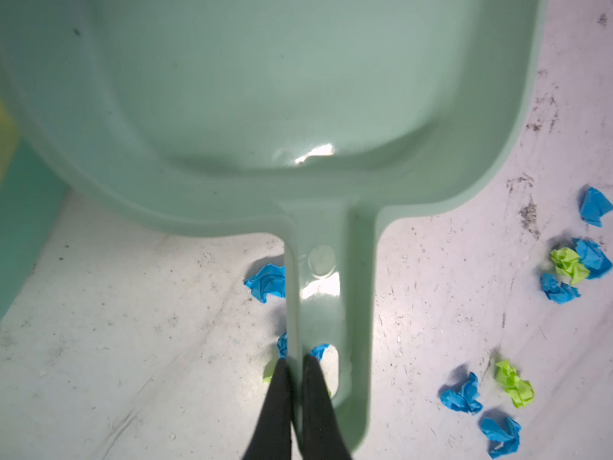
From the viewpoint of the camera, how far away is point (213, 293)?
0.525ft

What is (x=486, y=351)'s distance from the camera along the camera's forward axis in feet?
0.668

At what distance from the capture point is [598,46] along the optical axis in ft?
0.632

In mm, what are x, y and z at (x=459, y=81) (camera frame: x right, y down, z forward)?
(57, -52, 98)

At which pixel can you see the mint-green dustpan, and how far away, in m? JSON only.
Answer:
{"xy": [296, 100], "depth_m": 0.094}

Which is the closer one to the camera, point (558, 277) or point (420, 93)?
point (420, 93)

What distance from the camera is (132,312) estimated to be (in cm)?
15.3

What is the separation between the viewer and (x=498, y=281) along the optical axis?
19.9 cm

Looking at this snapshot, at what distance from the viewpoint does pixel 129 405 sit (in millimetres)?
158

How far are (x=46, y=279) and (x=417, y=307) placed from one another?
23.3 cm

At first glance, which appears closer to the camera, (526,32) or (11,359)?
(526,32)

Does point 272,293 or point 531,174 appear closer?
point 272,293

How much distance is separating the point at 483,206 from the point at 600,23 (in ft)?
0.488

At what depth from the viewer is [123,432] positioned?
159 mm

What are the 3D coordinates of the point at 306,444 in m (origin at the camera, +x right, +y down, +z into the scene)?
(0.000, 0.047, 0.062)

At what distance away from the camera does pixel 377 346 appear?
18.5 centimetres

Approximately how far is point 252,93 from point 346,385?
0.334ft

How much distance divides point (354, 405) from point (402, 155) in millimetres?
89
